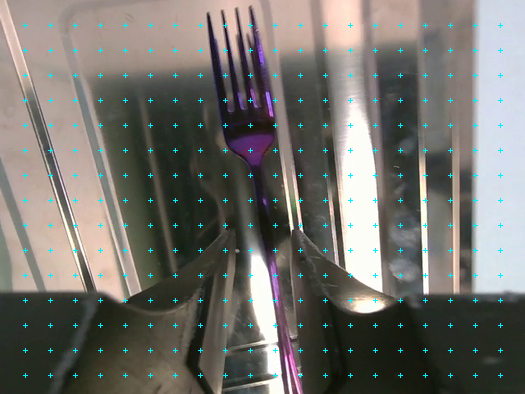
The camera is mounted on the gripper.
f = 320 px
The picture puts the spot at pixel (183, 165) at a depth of 152 millimeters.
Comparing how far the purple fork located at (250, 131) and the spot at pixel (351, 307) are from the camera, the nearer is the spot at pixel (351, 307).
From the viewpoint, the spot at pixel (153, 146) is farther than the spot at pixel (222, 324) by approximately 39 millimeters.
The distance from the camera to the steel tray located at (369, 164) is 158 millimeters.
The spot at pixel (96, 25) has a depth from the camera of 135 millimeters.
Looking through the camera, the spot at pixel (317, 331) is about 75 millimeters away.
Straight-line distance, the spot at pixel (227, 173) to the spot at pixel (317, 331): 96 millimeters.
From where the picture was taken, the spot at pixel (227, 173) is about 154 millimeters away.
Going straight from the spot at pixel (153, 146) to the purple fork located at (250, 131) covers 46 millimeters.
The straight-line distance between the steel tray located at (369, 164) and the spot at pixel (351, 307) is 105 millimeters.
